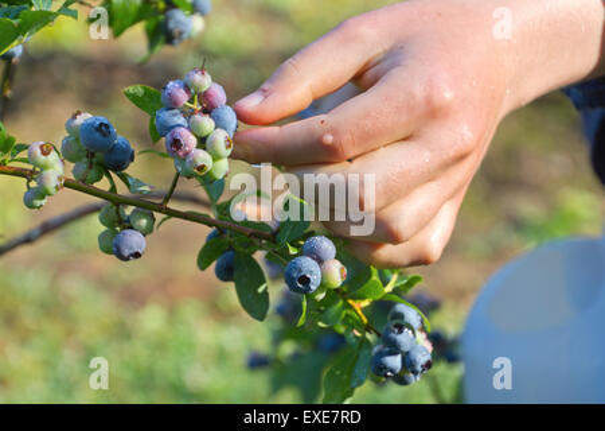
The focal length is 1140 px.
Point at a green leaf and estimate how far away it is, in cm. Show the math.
Position in the image: (252, 286)
Edge pixels: (241, 253), (261, 319)
Apparent size = sqrt((261 - 241)**2 + (319 - 253)**2) = 69 px
Physical size ~ 2.9 cm
Distance = focal length * physical size / apparent size = 1140 * 2.9 / 69 = 47.9 cm
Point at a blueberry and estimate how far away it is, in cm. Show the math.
Position in the image: (303, 275)
Edge pixels: (293, 259), (311, 292)
Apparent size = sqrt((311 - 293)**2 + (292 - 259)**2) = 38 px
Physical size ~ 1.5 cm
Distance = focal length * physical size / apparent size = 1140 * 1.5 / 38 = 45.0 cm
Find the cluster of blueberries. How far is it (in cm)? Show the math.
Position in the image: (196, 125)
Edge pixels: (187, 73), (209, 179)
Apparent size = sqrt((209 - 187)**2 + (179 - 73)**2) = 108 px
Physical size ~ 4.1 cm
Distance = focal length * physical size / apparent size = 1140 * 4.1 / 108 = 43.3 cm
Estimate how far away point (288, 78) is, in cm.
47.8
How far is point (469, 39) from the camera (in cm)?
49.6
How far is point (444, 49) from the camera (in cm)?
48.9
